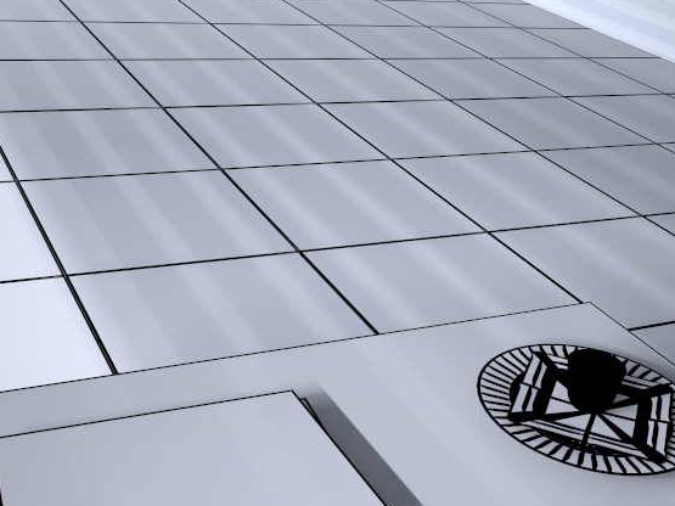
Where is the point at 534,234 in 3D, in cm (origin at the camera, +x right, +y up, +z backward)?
(58, 6, -316)

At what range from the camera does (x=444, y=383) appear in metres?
1.59

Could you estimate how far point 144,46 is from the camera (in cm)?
454

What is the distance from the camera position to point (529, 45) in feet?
18.0

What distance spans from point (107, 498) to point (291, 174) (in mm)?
2190

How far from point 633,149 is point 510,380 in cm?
268

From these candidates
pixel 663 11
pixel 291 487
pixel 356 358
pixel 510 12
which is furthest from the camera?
pixel 510 12

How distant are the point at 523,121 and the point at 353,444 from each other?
297cm

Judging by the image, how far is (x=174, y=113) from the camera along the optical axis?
3.79 m

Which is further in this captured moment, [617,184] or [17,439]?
[617,184]

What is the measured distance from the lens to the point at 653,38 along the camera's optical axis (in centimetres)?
564

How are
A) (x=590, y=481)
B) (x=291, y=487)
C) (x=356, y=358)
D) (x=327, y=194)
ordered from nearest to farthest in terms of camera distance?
1. (x=291, y=487)
2. (x=590, y=481)
3. (x=356, y=358)
4. (x=327, y=194)

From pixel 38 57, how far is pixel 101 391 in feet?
9.88

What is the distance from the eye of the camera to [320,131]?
3.79 meters

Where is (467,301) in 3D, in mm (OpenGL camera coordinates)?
(329, -120, -2714)

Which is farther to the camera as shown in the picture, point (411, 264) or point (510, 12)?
point (510, 12)

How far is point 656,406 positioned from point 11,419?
0.87 meters

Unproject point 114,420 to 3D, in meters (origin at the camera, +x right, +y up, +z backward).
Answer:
(-0.27, -0.20, -1.38)

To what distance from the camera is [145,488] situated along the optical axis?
1271 millimetres

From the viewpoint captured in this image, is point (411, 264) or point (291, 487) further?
point (411, 264)

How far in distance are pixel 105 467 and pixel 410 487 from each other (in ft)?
1.20

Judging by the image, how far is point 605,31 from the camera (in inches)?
235

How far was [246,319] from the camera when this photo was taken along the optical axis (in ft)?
8.23
